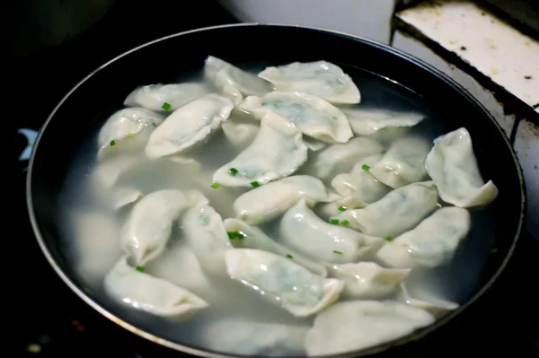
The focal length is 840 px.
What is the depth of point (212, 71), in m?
0.674
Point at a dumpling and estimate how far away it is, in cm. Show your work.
Pixel: (282, 281)
Endpoints: (225, 257), (333, 301)
Size in the image = sqrt((333 - 225)**2 + (301 - 257)**2) = 117 px
Actual size ~ 7.3 cm
Depth = focal length * actual size / size in the image = 840 * 7.3 / 117 = 52.4 cm
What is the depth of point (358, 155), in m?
0.605
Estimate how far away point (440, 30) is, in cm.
66.0
